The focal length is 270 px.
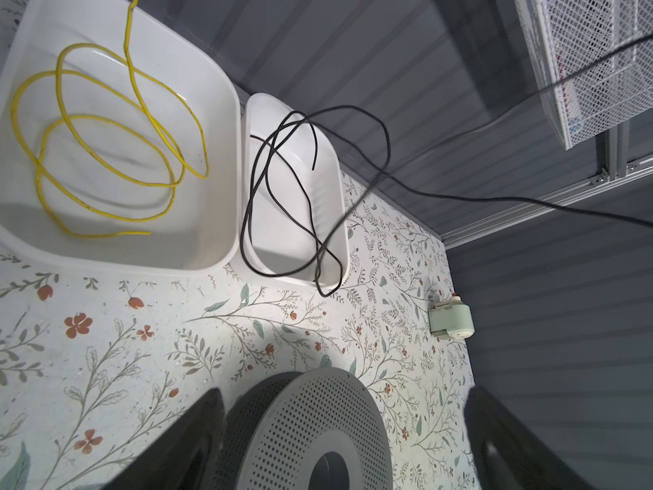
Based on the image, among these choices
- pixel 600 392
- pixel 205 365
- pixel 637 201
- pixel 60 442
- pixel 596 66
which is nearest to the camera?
pixel 60 442

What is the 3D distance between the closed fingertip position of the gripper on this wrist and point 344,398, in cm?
23.3

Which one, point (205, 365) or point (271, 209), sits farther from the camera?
point (271, 209)

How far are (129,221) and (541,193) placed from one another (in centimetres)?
91.7

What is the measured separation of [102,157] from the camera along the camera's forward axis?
0.894ft

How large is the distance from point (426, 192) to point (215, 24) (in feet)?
1.832

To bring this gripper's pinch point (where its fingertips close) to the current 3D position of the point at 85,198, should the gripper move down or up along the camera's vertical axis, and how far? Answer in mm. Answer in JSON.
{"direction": "up", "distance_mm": 89}

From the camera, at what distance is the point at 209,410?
3.41 inches

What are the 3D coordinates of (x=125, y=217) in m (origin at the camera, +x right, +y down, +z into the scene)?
(-0.185, -0.024, 0.269)

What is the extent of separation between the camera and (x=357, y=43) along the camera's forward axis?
0.407 meters

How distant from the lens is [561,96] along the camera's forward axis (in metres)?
0.329

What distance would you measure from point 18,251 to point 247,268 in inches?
6.37

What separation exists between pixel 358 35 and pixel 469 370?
2.491ft

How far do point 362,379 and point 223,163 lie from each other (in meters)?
0.348

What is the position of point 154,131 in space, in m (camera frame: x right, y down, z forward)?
(-0.187, -0.115, 0.314)

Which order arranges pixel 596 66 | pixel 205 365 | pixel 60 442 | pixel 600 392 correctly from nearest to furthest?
1. pixel 60 442
2. pixel 205 365
3. pixel 596 66
4. pixel 600 392

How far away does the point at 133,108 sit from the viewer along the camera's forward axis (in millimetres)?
304

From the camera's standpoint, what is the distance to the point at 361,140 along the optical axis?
1.861 feet

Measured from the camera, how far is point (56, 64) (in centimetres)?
25.4

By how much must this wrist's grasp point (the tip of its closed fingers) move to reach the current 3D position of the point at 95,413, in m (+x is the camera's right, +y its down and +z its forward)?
(-0.178, 0.067, 0.124)

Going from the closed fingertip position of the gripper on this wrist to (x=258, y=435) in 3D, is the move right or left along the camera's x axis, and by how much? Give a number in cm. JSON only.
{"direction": "left", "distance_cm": 6.0}

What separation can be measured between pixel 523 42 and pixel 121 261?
1.924 feet

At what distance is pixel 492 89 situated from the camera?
0.466 m

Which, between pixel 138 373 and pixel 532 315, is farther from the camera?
pixel 532 315

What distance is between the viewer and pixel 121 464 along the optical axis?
0.715 feet

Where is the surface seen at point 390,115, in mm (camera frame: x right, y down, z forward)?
(123, -231, 516)
